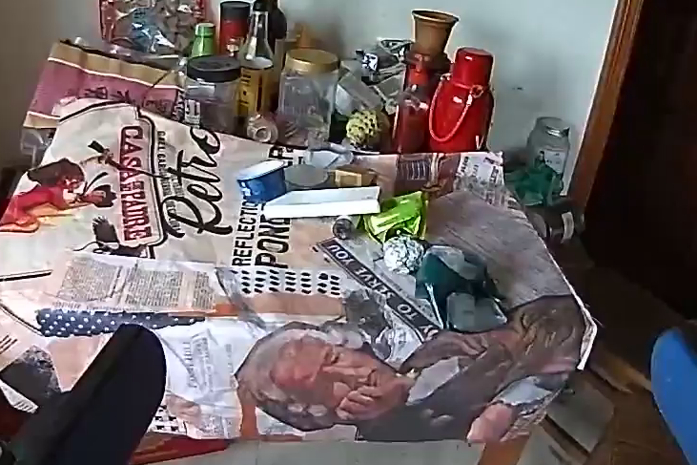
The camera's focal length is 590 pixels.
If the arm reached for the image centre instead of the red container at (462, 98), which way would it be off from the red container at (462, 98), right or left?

left

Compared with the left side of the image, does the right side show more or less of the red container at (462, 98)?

more

